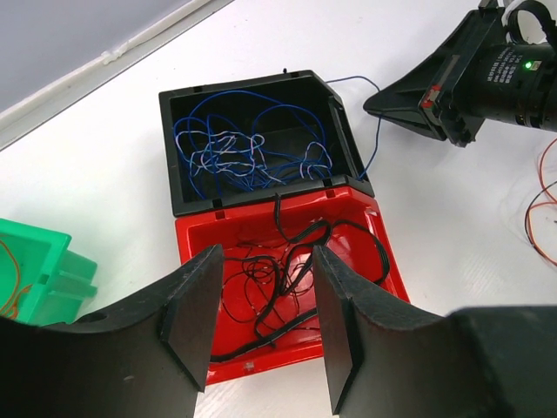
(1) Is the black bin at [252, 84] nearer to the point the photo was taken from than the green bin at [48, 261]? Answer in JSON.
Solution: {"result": false}
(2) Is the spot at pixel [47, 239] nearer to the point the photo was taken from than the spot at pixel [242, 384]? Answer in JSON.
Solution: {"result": true}
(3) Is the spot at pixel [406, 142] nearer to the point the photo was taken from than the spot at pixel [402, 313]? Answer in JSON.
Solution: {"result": false}
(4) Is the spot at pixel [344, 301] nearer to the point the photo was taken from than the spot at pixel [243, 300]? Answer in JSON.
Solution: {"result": true}
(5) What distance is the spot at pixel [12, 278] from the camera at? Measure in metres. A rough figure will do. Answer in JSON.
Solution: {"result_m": 0.31}
